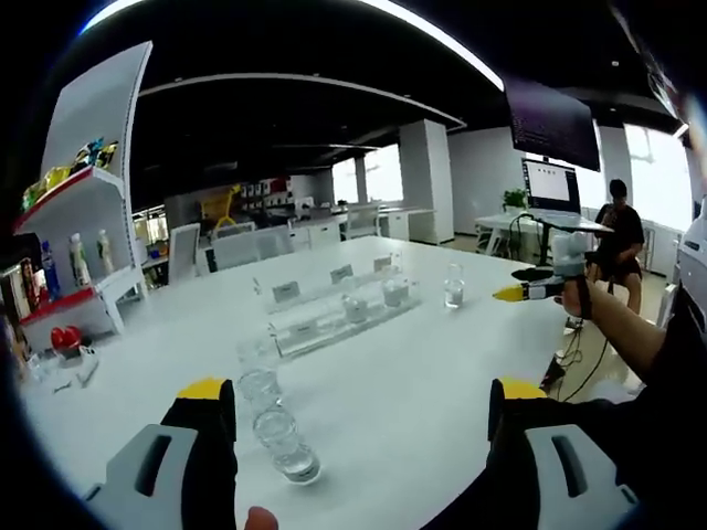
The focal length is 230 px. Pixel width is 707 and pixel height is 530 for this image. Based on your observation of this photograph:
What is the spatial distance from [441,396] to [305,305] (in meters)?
0.290

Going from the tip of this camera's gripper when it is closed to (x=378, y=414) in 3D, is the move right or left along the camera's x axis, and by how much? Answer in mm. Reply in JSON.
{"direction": "right", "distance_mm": 24}

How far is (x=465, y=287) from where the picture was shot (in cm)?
59.9

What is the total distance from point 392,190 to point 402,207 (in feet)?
2.434

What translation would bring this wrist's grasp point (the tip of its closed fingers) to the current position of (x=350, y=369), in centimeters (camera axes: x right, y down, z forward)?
(-1.4, 10.5, 21.7)

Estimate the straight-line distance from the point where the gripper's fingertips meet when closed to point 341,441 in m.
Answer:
0.171

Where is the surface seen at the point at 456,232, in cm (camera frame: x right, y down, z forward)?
(231.3, -89.8, 528.9)

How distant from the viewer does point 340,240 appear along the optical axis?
2962 mm

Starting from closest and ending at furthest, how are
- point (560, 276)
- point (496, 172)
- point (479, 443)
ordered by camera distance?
point (479, 443) < point (560, 276) < point (496, 172)

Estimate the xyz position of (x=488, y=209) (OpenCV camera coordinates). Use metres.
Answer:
(2.808, -1.327, 4.486)

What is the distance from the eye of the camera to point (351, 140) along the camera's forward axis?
5242 mm

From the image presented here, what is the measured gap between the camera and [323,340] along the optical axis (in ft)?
1.364

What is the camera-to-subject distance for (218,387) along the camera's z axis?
82 millimetres

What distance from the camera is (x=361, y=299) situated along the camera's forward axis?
0.470 metres

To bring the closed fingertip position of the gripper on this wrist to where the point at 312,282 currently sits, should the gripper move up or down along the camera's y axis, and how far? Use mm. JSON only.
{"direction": "up", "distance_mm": 26}

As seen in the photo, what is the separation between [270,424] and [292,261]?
3.158ft

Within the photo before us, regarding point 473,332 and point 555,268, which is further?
point 473,332

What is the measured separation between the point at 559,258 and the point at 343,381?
40.6 centimetres

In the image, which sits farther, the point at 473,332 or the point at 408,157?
the point at 408,157

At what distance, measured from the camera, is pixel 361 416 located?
0.248 metres

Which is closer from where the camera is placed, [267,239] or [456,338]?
[456,338]

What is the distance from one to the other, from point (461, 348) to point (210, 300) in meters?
0.725

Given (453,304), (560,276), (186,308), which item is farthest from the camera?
(186,308)

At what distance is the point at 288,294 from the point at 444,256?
2.283 ft

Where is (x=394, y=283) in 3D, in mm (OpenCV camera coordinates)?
(77, 31, 529)

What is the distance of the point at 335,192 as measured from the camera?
588.9 centimetres

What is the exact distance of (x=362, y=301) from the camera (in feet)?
1.537
